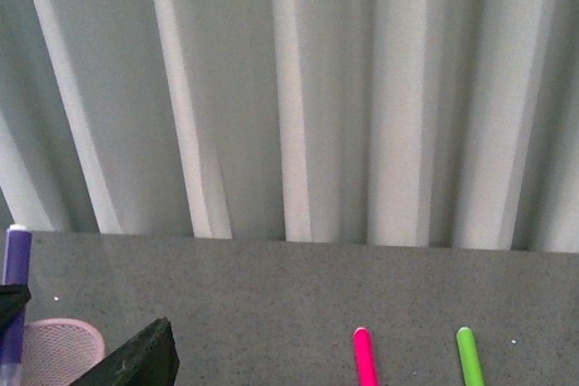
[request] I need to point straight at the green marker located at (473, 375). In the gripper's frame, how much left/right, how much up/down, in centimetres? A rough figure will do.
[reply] 11cm to the right, 26cm down
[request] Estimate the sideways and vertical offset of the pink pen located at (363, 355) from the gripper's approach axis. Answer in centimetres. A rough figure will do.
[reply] 2cm to the right, 26cm down
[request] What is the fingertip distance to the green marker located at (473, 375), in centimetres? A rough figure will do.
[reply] 37cm
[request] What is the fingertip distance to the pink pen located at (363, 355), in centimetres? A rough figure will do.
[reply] 37cm
